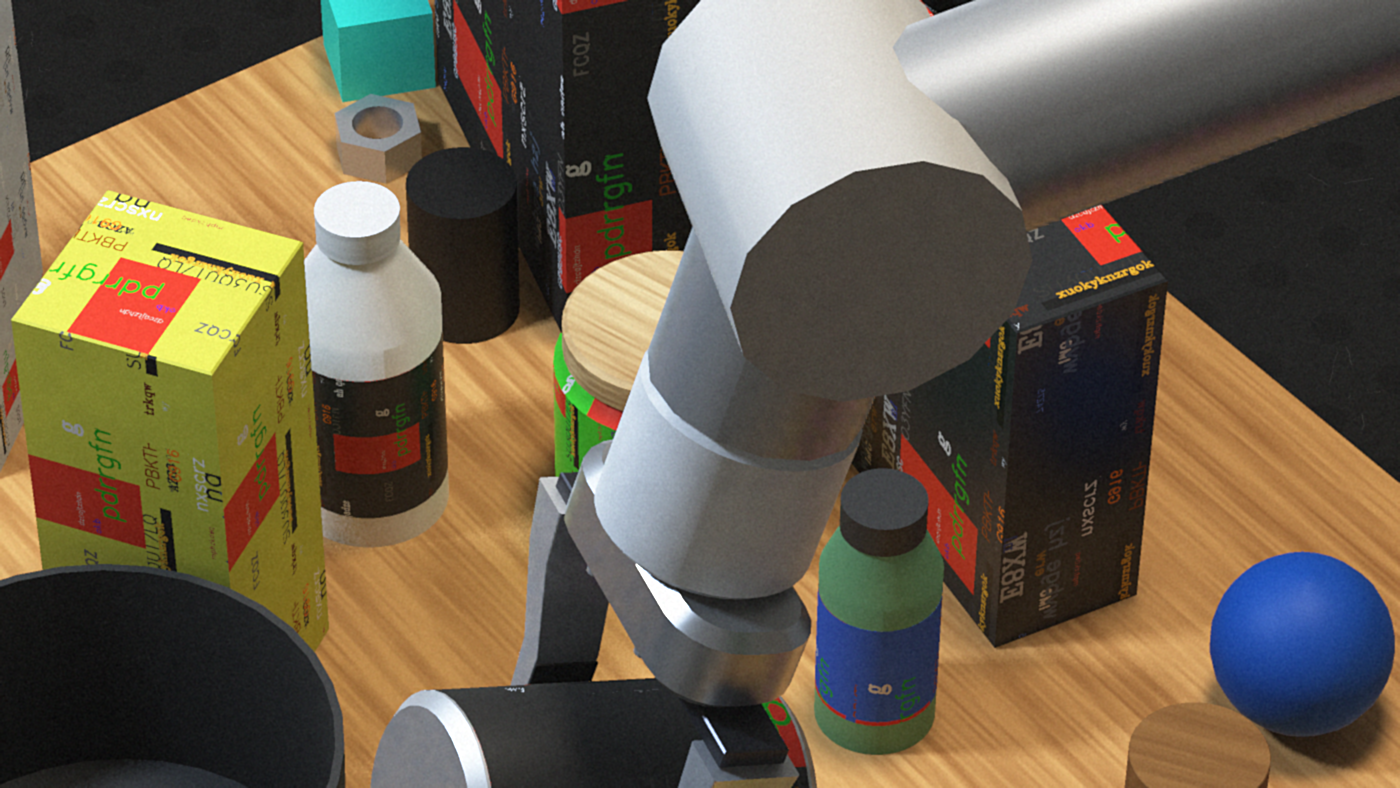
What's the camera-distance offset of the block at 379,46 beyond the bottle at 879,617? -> About 0.30 metres further away.
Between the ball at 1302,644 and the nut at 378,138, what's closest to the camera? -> Pretty sure it's the ball.
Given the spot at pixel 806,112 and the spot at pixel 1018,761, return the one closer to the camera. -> The spot at pixel 806,112 is nearer the lens.
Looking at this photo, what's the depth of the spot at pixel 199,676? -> Somewhere near 1.61 metres.
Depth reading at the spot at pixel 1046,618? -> It's about 1.69 metres away.
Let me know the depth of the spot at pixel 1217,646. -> I'd estimate 1.64 metres.
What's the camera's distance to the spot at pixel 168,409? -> About 1.54 metres from the camera.
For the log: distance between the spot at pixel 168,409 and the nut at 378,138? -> It comes to 0.38 metres.
